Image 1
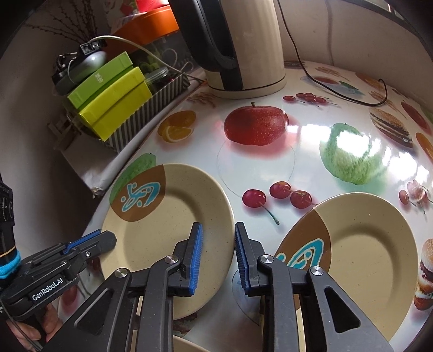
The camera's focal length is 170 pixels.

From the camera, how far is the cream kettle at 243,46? 16.2 centimetres
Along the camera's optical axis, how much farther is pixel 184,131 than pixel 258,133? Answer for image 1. 4.1 centimetres
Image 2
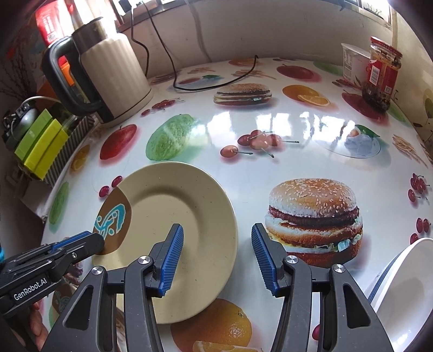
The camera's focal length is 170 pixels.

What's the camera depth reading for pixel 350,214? 11.2 centimetres
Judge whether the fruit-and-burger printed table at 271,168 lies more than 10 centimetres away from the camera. yes
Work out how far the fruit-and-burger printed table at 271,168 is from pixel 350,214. 9.0 centimetres
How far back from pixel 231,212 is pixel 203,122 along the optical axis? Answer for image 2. 9.3 centimetres
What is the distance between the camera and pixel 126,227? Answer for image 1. 15.4 centimetres
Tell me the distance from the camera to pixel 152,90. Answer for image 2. 34.1 centimetres
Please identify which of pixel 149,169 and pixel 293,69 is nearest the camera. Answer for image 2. pixel 149,169
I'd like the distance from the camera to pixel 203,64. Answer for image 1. 15.6 centimetres
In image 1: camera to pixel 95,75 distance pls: 20.6 centimetres
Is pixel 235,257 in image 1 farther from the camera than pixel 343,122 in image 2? no
